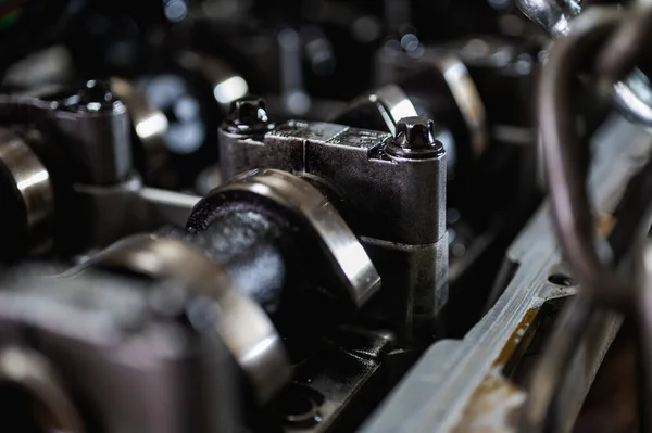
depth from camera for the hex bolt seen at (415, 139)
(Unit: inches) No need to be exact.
From where the picture was taken, the hex bolt seen at (415, 139) is about 13 in away.

